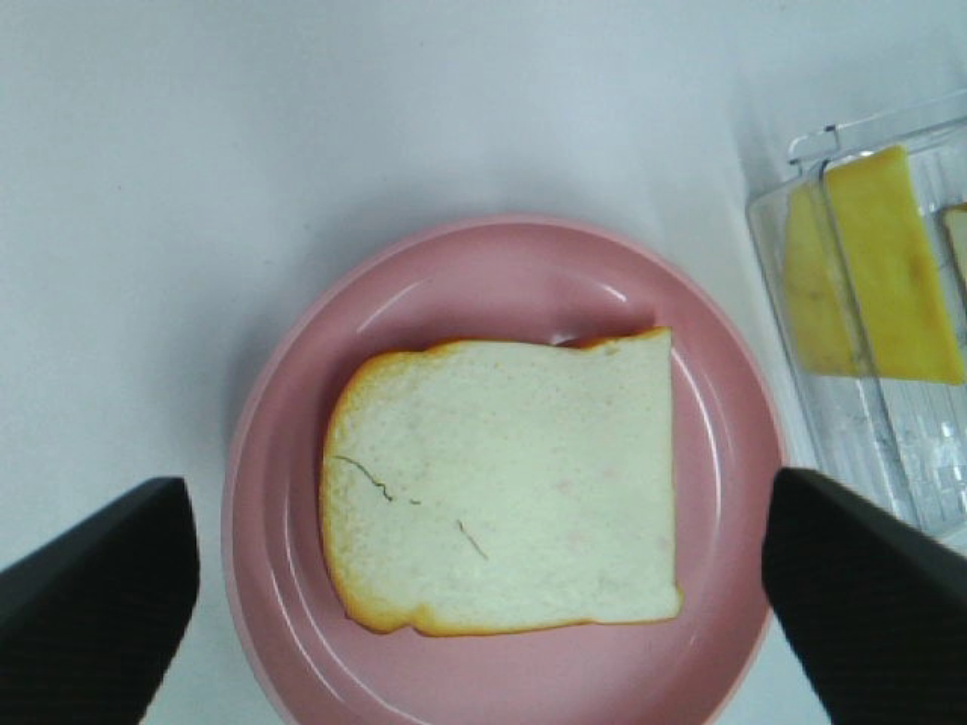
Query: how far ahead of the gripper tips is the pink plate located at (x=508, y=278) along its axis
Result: 6.8in
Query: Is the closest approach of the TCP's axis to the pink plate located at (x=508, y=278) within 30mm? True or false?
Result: True
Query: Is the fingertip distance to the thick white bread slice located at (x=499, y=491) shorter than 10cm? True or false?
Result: False
